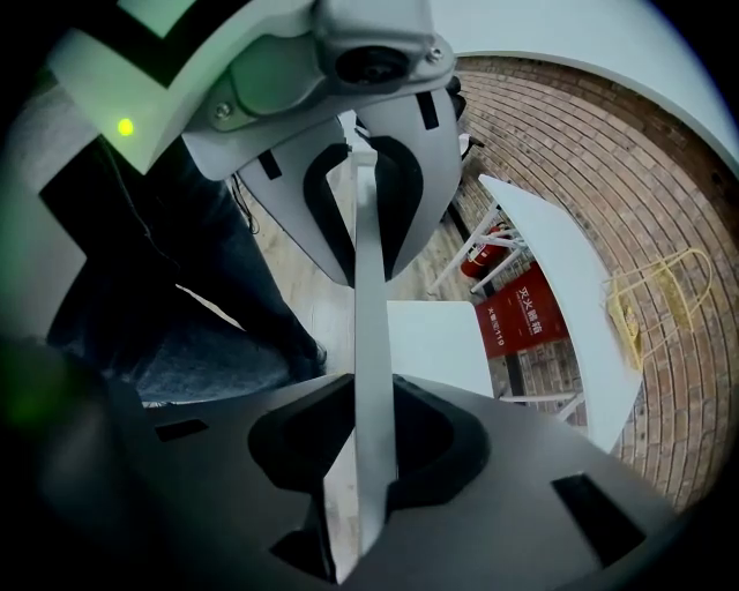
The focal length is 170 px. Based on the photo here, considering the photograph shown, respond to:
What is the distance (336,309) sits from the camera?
3.150 ft

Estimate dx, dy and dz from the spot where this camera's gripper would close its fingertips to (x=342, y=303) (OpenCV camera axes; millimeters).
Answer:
(-153, 4, 875)

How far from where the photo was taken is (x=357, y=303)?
100 millimetres

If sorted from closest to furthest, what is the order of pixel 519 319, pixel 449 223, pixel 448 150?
pixel 448 150 < pixel 519 319 < pixel 449 223

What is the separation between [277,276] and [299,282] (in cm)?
16.0

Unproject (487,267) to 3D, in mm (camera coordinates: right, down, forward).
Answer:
(825, -181, 1094)

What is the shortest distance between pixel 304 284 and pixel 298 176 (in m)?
1.018

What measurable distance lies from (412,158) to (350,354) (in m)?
0.889

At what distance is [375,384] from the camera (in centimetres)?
8.4

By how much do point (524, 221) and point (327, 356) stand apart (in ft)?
3.140

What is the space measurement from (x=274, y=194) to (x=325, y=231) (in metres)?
0.033

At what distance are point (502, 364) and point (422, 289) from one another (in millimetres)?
692

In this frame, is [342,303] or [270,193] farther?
[342,303]

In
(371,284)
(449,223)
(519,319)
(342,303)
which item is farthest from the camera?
(449,223)

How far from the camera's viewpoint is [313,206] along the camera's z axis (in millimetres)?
82

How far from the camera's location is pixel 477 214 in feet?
3.899

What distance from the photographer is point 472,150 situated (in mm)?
1081

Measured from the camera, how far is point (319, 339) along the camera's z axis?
0.884 metres

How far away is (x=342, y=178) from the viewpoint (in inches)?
65.57

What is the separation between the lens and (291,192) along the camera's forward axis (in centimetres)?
7.1

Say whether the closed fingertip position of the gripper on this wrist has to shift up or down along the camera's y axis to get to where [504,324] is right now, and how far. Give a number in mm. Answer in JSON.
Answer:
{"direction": "down", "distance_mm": 113}

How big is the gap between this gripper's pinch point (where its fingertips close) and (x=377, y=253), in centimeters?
7.9

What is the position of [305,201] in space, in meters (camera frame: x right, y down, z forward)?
(-0.032, -0.044, 0.076)

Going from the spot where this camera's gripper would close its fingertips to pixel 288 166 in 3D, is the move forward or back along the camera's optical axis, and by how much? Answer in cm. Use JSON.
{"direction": "back", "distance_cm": 4.4}

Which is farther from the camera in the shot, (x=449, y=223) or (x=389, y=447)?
(x=449, y=223)

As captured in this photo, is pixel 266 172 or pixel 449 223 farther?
pixel 449 223

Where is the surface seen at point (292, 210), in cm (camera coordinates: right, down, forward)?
(-3.9, -4.1, 7.9)
